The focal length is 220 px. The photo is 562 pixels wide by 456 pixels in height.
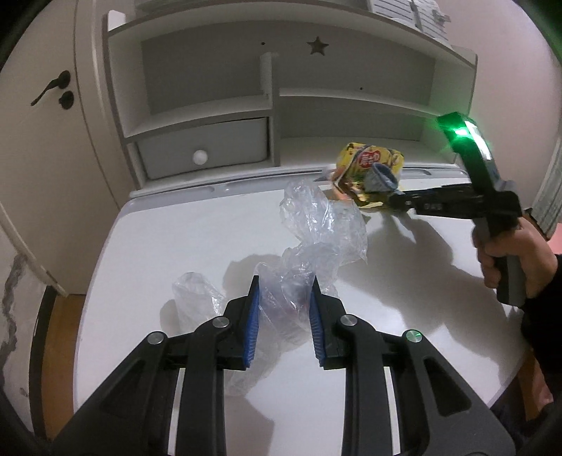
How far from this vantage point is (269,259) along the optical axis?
22.1 centimetres

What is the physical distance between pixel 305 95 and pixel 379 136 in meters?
0.323

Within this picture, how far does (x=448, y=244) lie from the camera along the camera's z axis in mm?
232

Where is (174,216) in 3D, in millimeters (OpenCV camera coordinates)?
(-147, -16, 271)

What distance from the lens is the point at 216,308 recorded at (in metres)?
0.173

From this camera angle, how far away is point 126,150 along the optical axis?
0.890 feet

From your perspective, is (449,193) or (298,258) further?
(449,193)

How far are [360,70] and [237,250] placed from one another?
478mm

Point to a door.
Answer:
(45, 140)

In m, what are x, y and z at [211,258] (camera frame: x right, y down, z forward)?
(-0.075, 0.032, 0.222)

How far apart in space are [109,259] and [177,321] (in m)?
0.144

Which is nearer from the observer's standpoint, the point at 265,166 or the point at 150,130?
the point at 150,130

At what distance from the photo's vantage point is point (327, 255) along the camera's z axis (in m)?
0.138

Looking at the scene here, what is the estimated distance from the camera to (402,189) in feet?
1.063

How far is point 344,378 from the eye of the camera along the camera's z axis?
0.134m

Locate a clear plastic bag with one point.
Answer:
[316, 231]

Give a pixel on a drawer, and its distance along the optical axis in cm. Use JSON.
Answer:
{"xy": [203, 147], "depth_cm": 32.4}

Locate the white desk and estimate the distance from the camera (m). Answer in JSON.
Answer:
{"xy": [176, 246], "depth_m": 0.233}

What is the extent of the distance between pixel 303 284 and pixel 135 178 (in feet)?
1.155

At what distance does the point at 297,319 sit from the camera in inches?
4.67

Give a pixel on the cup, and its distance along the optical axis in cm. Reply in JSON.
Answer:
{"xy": [381, 176], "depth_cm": 26.5}

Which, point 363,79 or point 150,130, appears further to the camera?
point 363,79
